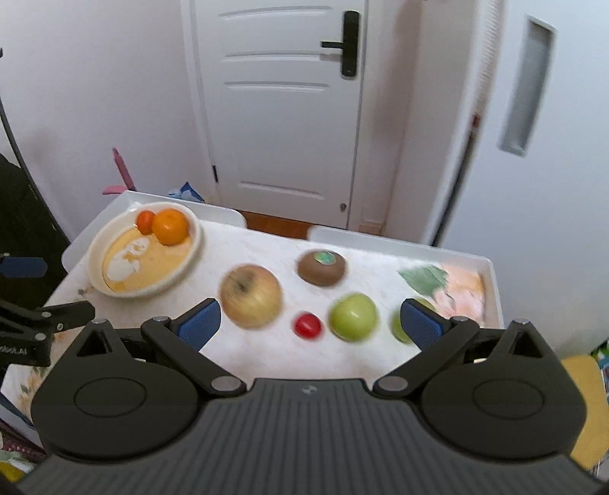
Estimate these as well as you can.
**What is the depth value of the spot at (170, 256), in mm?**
394 mm.

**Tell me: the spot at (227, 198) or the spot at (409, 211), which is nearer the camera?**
The spot at (409, 211).

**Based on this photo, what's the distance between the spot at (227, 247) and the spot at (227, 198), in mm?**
1283 mm.

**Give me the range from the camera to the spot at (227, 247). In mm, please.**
414 mm.

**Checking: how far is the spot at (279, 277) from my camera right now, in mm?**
378 mm.

